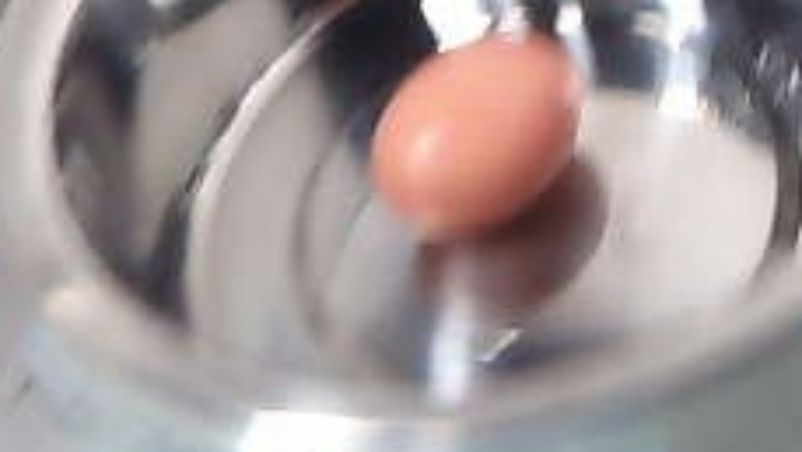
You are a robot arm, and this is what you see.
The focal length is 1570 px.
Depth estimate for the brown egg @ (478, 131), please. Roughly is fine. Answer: About 15 in
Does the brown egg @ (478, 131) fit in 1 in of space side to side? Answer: No
